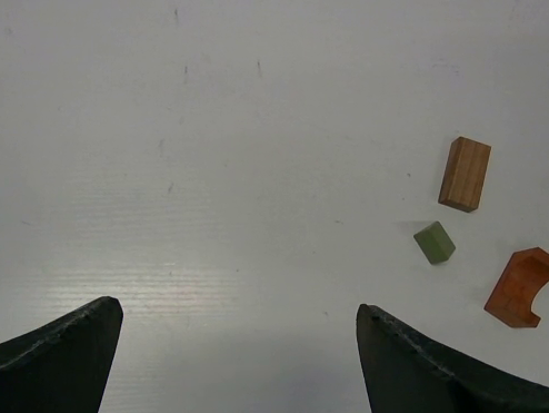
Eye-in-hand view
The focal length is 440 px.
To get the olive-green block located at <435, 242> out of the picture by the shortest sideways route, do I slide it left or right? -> right
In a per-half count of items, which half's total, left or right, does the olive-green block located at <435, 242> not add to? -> left
